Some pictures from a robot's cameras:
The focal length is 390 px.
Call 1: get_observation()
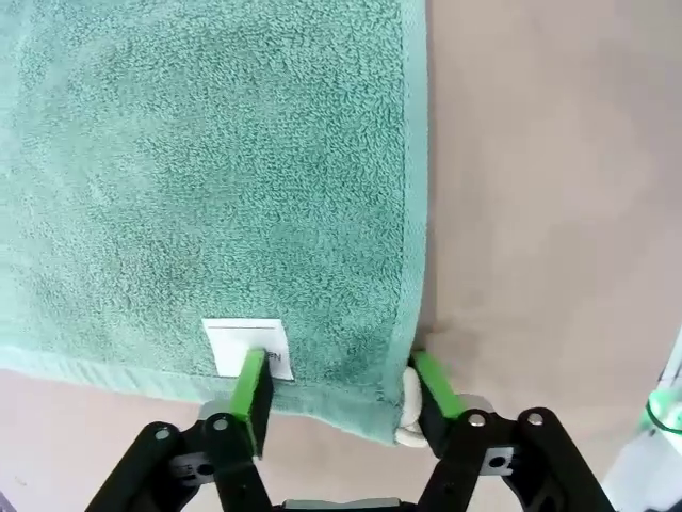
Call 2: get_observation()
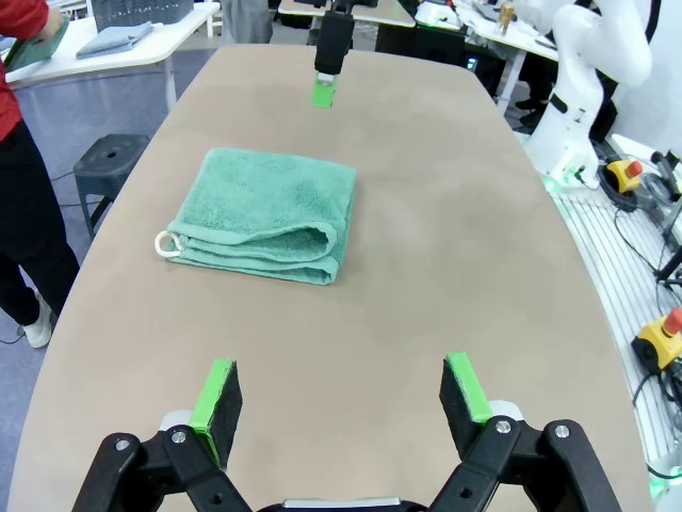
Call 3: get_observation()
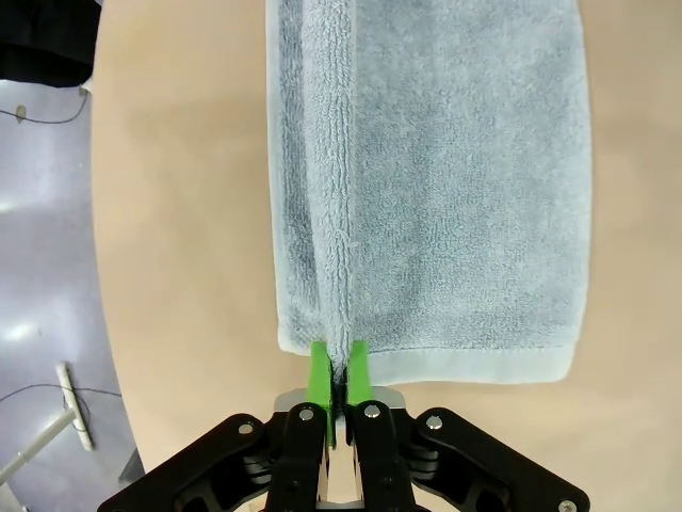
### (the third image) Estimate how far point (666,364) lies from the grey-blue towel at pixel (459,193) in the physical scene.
7.3 in

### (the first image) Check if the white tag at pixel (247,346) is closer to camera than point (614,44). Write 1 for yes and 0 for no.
0

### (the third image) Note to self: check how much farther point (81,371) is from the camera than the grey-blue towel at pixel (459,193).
48.2 in

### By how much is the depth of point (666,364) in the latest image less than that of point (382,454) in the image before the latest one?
3.7 in

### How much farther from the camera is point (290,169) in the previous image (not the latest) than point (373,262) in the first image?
12.4 in

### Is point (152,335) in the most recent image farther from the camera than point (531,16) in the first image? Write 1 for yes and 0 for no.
1

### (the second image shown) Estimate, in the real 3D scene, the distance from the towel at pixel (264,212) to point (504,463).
14.3 in

